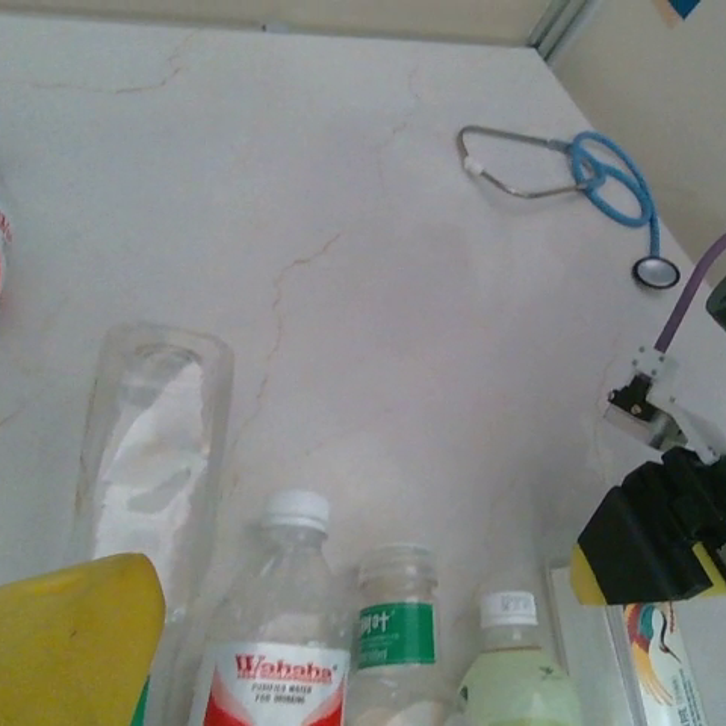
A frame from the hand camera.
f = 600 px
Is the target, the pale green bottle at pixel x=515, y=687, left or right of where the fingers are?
right

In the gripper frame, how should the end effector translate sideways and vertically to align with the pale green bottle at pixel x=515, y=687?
30 mm to the right, then 190 mm down

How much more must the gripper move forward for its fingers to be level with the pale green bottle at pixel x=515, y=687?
approx. 118 mm

